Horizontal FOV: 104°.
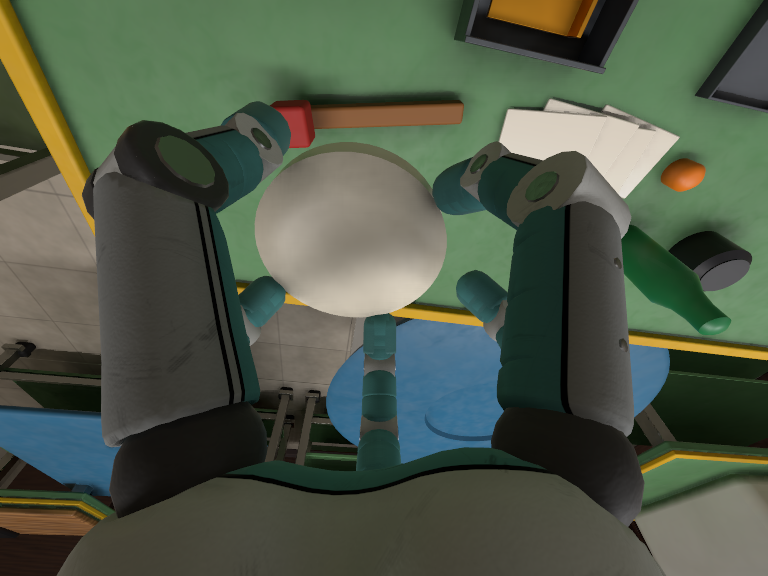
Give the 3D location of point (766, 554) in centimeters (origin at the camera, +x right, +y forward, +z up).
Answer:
(132.7, 104.0, -92.4)

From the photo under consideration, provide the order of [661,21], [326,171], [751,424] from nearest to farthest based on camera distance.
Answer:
[326,171], [661,21], [751,424]

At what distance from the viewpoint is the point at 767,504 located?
3.544 ft

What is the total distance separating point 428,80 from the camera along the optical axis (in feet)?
1.103

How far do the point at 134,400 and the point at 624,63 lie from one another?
19.15 inches

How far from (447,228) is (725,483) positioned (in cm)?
166.7

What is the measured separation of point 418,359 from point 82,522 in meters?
2.037

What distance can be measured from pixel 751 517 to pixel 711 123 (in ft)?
5.145

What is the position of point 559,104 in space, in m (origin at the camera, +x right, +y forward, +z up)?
(0.203, 0.346, 0.212)

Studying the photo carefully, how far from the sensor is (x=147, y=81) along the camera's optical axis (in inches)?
13.22

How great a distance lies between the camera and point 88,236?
144.5cm

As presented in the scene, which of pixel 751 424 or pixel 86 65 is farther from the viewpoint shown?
pixel 751 424

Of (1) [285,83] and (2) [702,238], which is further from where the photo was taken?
(2) [702,238]

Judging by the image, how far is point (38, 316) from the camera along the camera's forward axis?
1.809 meters

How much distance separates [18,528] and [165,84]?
8.534ft

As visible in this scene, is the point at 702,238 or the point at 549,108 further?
the point at 702,238

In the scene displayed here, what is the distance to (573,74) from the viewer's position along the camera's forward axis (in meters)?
0.333

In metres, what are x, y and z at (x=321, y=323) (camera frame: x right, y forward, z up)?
(-0.388, 1.860, -0.220)

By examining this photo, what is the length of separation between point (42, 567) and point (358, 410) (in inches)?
131.40

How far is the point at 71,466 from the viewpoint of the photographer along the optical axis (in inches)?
51.42

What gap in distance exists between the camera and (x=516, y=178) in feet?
0.236

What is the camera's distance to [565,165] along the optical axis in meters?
0.060

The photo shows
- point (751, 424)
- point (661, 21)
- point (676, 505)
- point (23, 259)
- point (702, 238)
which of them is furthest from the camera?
point (751, 424)
